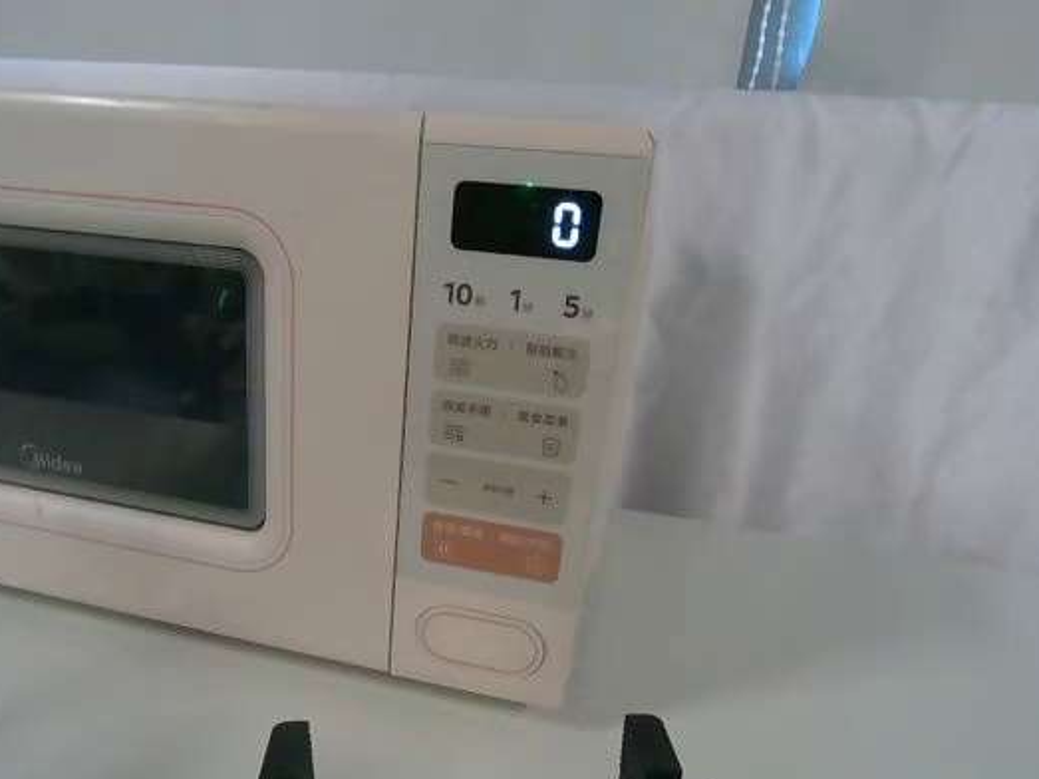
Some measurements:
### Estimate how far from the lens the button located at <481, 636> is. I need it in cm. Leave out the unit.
34.1

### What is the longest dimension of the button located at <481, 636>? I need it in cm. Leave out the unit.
5.6

